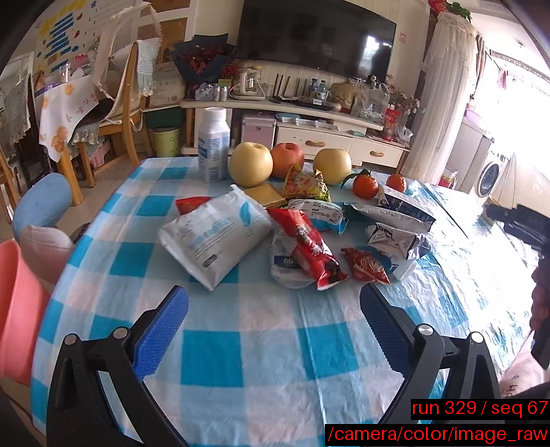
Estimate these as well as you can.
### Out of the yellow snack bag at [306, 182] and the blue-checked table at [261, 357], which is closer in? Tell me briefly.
Going with the blue-checked table.

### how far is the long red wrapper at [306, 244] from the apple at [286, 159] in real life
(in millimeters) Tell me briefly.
approx 215mm

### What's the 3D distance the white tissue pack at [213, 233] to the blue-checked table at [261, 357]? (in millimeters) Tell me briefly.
That's roughly 144mm.

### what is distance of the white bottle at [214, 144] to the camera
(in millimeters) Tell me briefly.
Roughly 324mm.

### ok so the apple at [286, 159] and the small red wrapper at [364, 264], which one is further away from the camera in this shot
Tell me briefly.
It would be the apple.

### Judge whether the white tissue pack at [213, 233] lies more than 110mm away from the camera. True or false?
true

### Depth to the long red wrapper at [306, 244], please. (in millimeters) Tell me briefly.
The camera is 220mm from the long red wrapper at [306, 244].

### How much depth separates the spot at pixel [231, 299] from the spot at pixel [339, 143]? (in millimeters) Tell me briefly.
By about 1194mm.

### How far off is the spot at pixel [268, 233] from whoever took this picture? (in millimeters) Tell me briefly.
About 284mm.

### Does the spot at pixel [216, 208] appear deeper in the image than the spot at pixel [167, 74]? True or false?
false

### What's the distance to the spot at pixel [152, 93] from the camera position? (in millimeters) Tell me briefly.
The camera is 990mm from the spot at pixel [152, 93].

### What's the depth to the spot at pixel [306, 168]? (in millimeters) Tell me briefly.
It's roughly 470mm from the lens.

